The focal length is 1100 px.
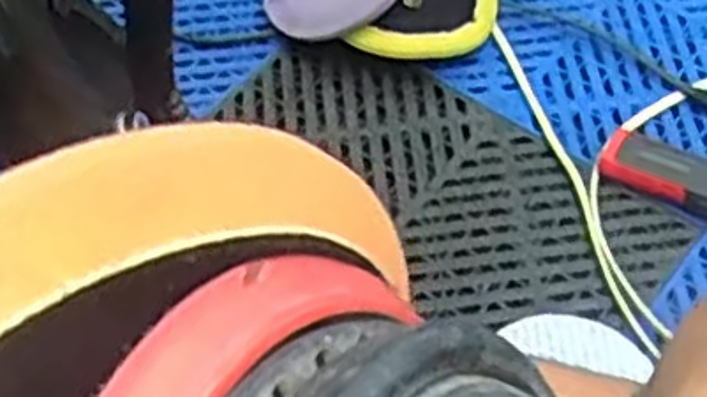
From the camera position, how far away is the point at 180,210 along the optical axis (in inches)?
6.83

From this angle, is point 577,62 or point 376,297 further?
point 577,62

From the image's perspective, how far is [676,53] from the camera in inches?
38.40

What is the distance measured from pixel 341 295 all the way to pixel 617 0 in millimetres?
881

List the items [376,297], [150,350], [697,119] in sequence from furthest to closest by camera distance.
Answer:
[697,119] → [376,297] → [150,350]

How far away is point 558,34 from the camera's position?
38.77 inches

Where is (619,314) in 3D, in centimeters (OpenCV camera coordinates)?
(20.1, 8.8, 82.0)

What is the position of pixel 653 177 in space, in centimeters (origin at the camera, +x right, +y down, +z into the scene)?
(24.0, -1.7, 86.5)

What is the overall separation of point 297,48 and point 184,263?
0.831 metres

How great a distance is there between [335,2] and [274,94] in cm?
9.7

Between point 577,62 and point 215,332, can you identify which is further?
point 577,62

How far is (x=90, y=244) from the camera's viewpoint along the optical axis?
0.165 metres

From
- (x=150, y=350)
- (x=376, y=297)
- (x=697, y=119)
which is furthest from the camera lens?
(x=697, y=119)

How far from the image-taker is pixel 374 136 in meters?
0.943

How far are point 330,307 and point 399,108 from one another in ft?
2.558

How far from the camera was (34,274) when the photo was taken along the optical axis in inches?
6.35

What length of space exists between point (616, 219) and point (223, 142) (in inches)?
28.86

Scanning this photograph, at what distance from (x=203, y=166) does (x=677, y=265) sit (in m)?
0.719

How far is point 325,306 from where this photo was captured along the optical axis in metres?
0.182

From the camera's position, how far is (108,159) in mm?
172

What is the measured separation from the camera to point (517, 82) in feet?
3.154

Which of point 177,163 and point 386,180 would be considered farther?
point 386,180

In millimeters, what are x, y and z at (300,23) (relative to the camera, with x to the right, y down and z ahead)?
(-45, -153, 975)
